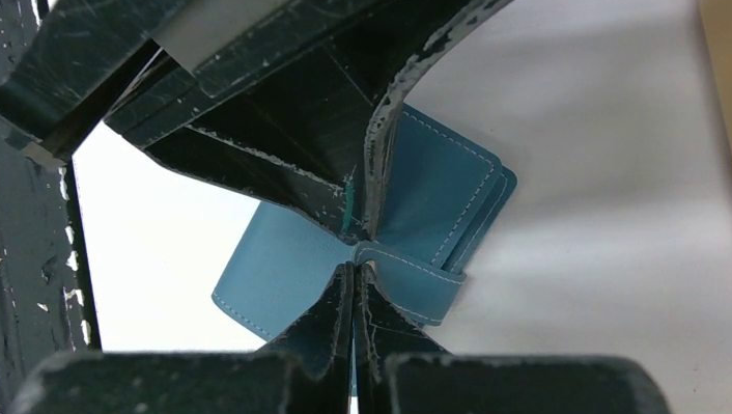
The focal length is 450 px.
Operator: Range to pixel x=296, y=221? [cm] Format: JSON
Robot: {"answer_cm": 17.2}
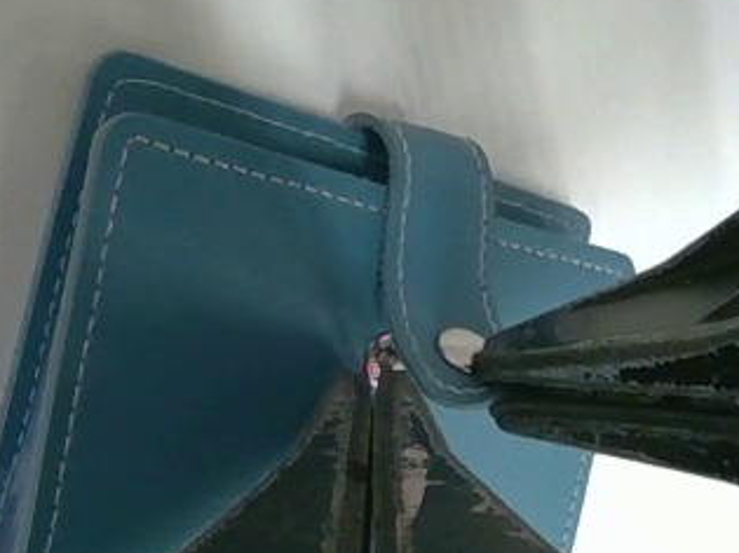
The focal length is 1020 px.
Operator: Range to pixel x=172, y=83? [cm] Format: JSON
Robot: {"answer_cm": 14.1}
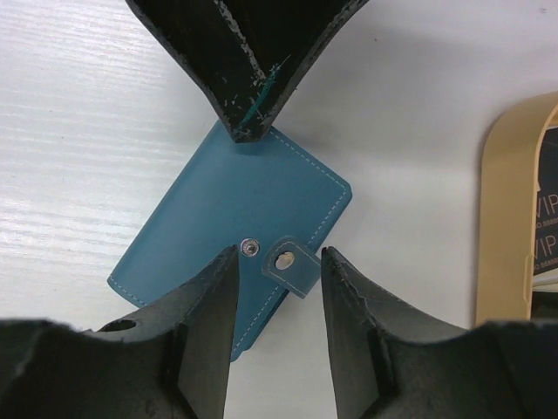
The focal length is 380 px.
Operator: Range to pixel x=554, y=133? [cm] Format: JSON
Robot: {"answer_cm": 20.7}
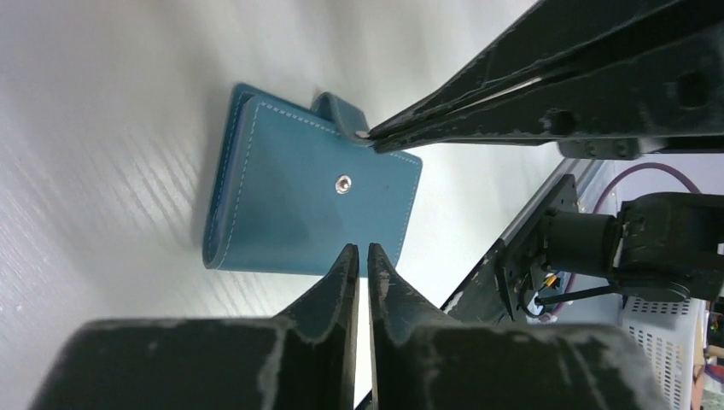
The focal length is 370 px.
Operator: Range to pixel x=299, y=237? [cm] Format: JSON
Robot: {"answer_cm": 16.7}
